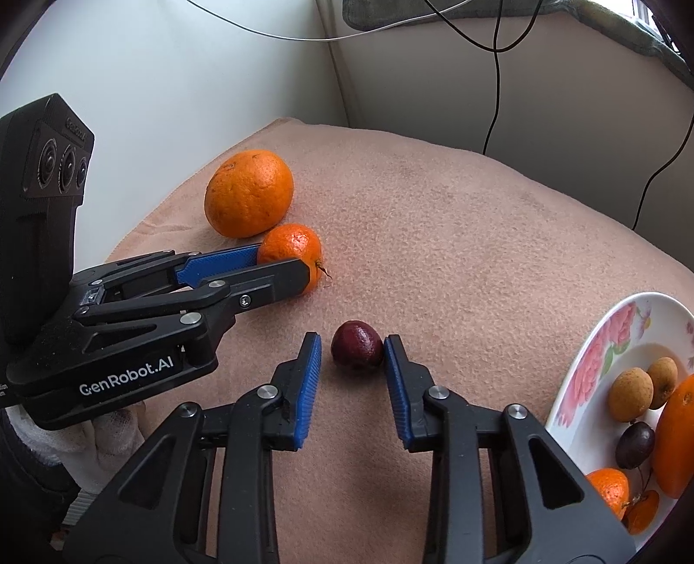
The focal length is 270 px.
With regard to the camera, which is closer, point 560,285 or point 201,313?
point 201,313

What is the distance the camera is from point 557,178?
0.830 ft

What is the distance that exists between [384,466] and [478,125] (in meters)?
0.374

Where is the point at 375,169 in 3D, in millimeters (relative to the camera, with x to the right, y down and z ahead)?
(22, -88, 212)

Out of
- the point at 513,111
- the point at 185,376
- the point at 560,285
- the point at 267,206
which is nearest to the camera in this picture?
the point at 185,376

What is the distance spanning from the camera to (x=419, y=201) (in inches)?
6.97

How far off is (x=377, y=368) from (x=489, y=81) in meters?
0.336

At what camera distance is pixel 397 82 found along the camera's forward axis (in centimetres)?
31.3

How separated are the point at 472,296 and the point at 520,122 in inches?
10.60

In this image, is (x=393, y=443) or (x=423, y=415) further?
(x=393, y=443)

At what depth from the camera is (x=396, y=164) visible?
0.210m

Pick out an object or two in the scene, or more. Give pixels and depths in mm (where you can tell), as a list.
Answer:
- dark red plum [357,345]: 113 mm
- flowered bowl [599,347]

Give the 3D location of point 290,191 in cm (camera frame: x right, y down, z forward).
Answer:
(-4.3, -6.1, 18.6)

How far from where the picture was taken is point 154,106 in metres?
0.191

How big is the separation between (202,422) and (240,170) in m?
0.158

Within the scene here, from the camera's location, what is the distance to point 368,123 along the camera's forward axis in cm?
41.5

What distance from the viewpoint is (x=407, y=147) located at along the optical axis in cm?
22.2

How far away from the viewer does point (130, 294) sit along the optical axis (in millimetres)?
108
